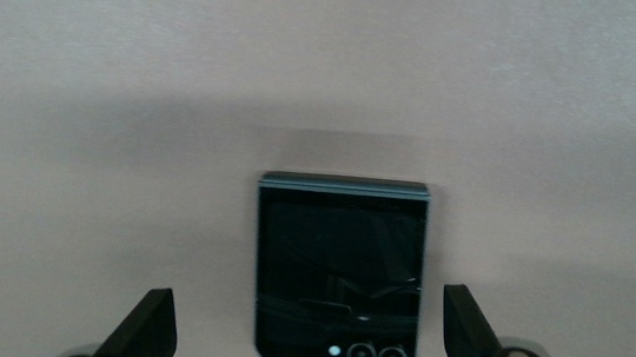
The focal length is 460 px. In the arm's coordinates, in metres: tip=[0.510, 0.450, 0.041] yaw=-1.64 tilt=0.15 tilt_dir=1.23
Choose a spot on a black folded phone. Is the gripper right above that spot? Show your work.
Black folded phone: pixel (339, 262)
Going straight down, the gripper lands at: (323, 265)
Error right in the picture: about 0.007 m
Error up in the picture: about 0.001 m
Picture right, in the arm's axes = (cos(yaw), sin(yaw)) = (cos(-1.64), sin(-1.64)) = (-0.069, -0.998)
Picture up, in the arm's axes = (-sin(yaw), cos(yaw)) = (0.998, -0.069)
Move = error right * picture right + error up * picture up = 0.007 * (-0.069, -0.998) + 0.001 * (0.998, -0.069) = (0.001, -0.007) m
New position = tip + move = (0.510, 0.450) + (0.001, -0.007) = (0.511, 0.443) m
Distance to move = sqrt(0.001^2 + (-0.007)^2) = 0.007 m
Lined up (within 0.02 m)? 0.007 < 0.02, so yes
